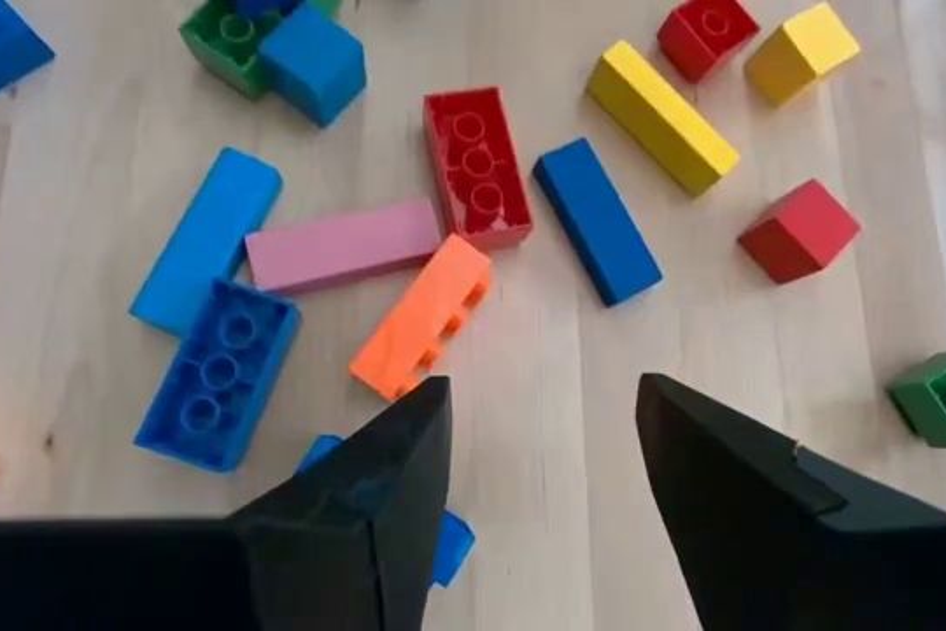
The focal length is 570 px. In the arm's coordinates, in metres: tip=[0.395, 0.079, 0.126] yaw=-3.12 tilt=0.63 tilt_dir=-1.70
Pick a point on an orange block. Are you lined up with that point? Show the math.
Orange block: pixel (423, 316)
Going straight down, the gripper lands at: (478, 441)
Error right in the picture ≈ -0.024 m
Error up in the picture ≈ 0.043 m
Picture right, in the arm's axes = (cos(yaw), sin(yaw)) = (cos(-3.12), sin(-3.12)) = (-1.000, -0.022)
Picture up, in the arm's axes = (-sin(yaw), cos(yaw)) = (0.022, -1.000)
Move = error right × picture right + error up × picture up = -0.024 × (-1.000, -0.022) + 0.043 × (0.022, -1.000) = (0.025, -0.042) m
Target = tip + move = (0.395, 0.079) + (0.025, -0.042) = (0.420, 0.037) m
Length of the move = √(0.025² + (-0.042)²) = 0.049 m
Lined up (within 0.02 m)? 0.049 ≥ 0.02, so no
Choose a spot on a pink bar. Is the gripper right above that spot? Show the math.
Pink bar: pixel (344, 246)
Going straight down, the gripper lands at: (478, 441)
Error right in the picture ≈ -0.055 m
Error up in the picture ≈ 0.073 m
Picture right, in the arm's axes = (cos(yaw), sin(yaw)) = (cos(-3.12), sin(-3.12)) = (-1.000, -0.022)
Picture up, in the arm's axes = (-sin(yaw), cos(yaw)) = (0.022, -1.000)
Move = error right × picture right + error up × picture up = -0.055 × (-1.000, -0.022) + 0.073 × (0.022, -1.000) = (0.057, -0.072) m
Target = tip + move = (0.395, 0.079) + (0.057, -0.072) = (0.452, 0.007) m
Length of the move = √(0.057² + (-0.072)²) = 0.092 m
Lined up (within 0.02 m)? 0.092 ≥ 0.02, so no
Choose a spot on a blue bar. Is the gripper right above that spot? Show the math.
Blue bar: pixel (596, 221)
Going straight down, the gripper lands at: (478, 441)
Error right in the picture ≈ 0.048 m
Error up in the picture ≈ 0.091 m
Picture right, in the arm's axes = (cos(yaw), sin(yaw)) = (cos(-3.12), sin(-3.12)) = (-1.000, -0.022)
Picture up, in the arm's axes = (-sin(yaw), cos(yaw)) = (0.022, -1.000)
Move = error right × picture right + error up × picture up = 0.048 × (-1.000, -0.022) + 0.091 × (0.022, -1.000) = (-0.046, -0.092) m
Target = tip + move = (0.395, 0.079) + (-0.046, -0.092) = (0.349, -0.013) m
Length of the move = √((-0.046)² + (-0.092)²) = 0.103 m
Lined up (within 0.02 m)? 0.103 ≥ 0.02, so no
